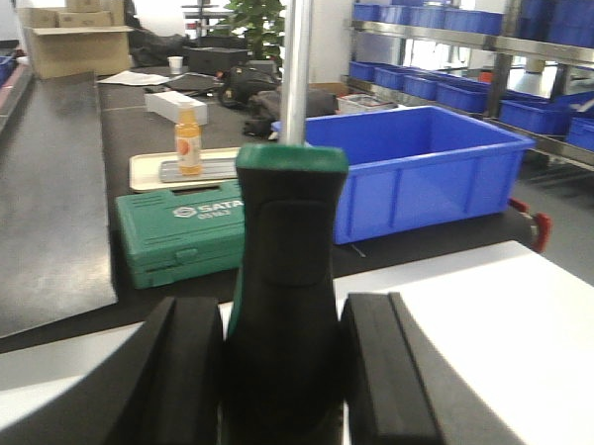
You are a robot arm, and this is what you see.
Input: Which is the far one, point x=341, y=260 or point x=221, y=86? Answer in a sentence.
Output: Ranking point x=341, y=260 and point x=221, y=86 by depth, the farther comes out as point x=221, y=86.
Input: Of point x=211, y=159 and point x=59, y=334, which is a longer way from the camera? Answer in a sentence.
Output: Of the pair point x=211, y=159 and point x=59, y=334, the one farther out is point x=211, y=159.
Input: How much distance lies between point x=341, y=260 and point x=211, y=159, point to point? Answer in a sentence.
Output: Between point x=341, y=260 and point x=211, y=159, the distance is 0.6 meters.
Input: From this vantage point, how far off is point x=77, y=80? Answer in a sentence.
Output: The distance from the camera to point x=77, y=80 comes out to 2.3 meters.
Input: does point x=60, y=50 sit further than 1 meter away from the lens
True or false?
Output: True.
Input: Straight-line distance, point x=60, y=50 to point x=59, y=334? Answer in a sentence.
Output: The direct distance between point x=60, y=50 and point x=59, y=334 works out to 2.0 meters.
